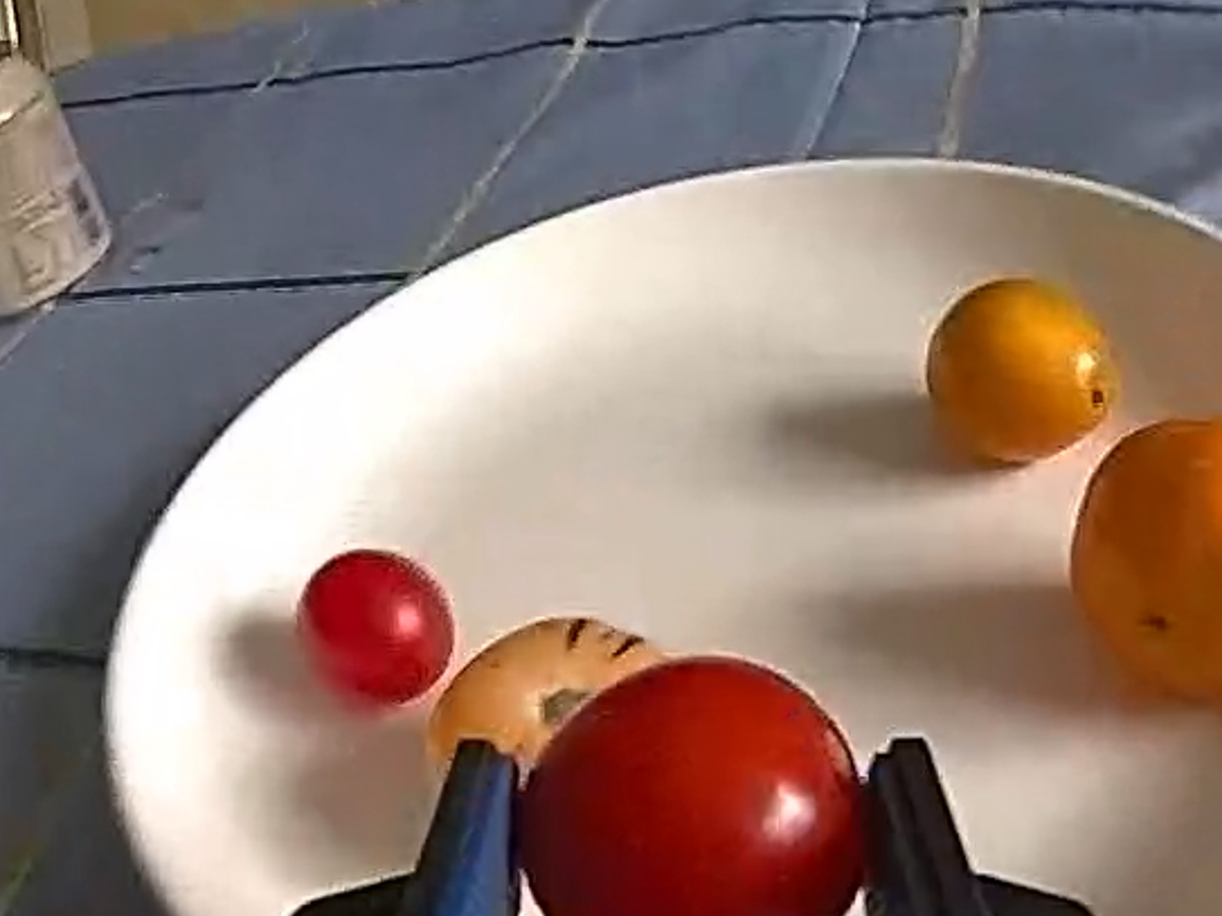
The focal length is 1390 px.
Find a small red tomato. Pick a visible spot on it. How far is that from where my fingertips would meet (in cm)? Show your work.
Where the fingertips would meet: at (698, 823), depth ≈ 12.9 cm
Small red tomato: at (374, 624), depth ≈ 25.8 cm
Forward = object depth - fingertip depth = 25.8 - 12.9 = 12.9 cm
Right of the fingertips ≈ -6.1 cm
Down from the fingertips ≈ -0.2 cm
Distance = sqrt(forward^2 + right^2 + down^2) = sqrt(12.9^2 + (-6.1)^2 + (-0.2)^2) = 14.3 cm
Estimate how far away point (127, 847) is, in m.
0.265
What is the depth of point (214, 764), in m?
0.248
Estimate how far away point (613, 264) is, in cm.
35.5
